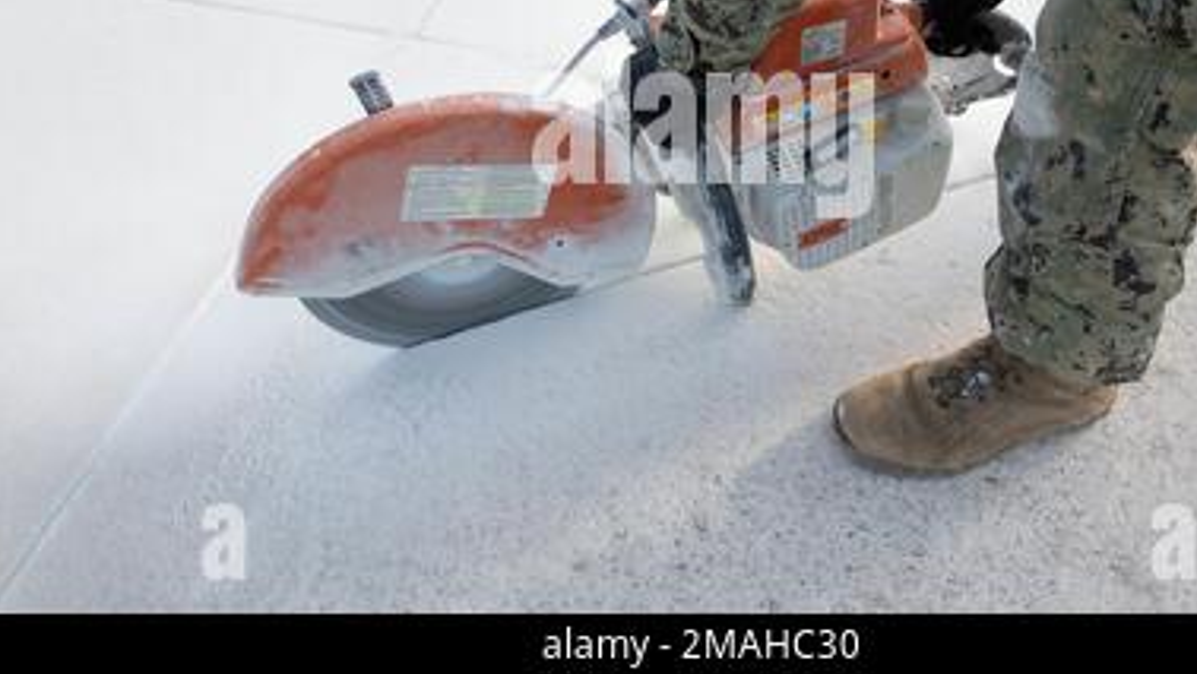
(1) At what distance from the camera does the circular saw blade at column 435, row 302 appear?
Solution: 1.91 meters
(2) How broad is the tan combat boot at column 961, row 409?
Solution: 0.11 meters
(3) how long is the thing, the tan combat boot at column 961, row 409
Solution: 0.27 meters
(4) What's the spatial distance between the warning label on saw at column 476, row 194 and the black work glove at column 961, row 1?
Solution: 0.55 meters
